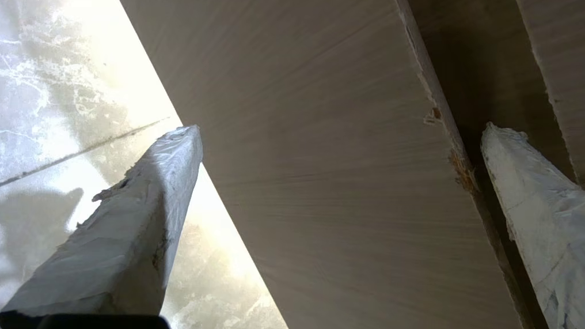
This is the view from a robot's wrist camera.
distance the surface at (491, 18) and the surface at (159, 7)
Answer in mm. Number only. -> 222
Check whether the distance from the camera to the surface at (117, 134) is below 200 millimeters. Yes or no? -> No
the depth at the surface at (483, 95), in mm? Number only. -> 114
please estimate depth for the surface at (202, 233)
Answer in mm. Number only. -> 531
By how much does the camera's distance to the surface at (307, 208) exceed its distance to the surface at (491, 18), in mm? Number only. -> 121
